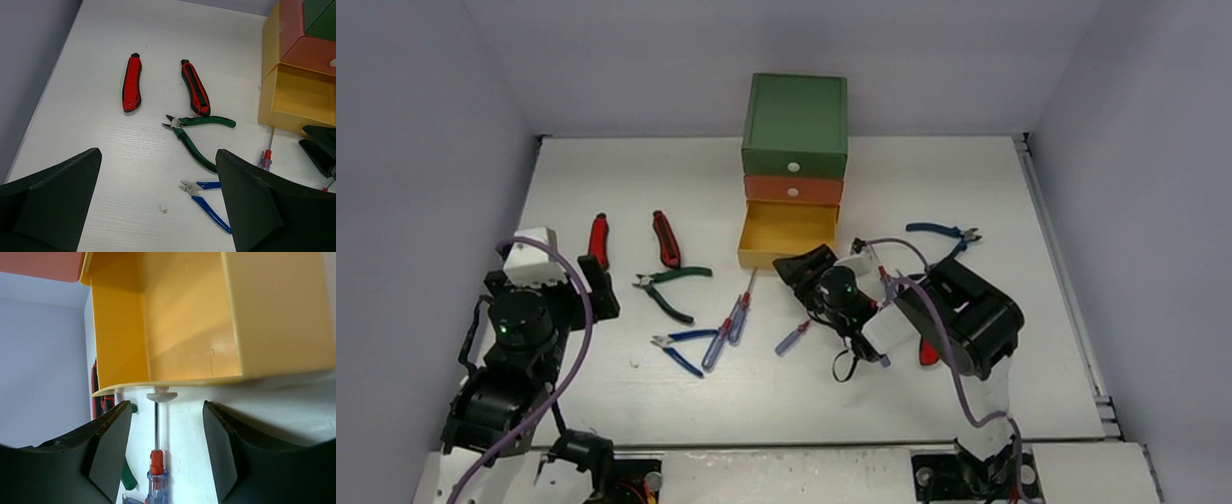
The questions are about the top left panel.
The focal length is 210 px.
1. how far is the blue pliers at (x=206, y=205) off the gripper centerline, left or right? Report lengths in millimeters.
right 78 mm
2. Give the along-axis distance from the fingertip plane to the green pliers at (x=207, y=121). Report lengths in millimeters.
204 mm
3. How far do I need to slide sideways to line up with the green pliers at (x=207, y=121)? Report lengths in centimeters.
right 9.2 cm
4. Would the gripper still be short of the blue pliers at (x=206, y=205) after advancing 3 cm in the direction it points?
yes
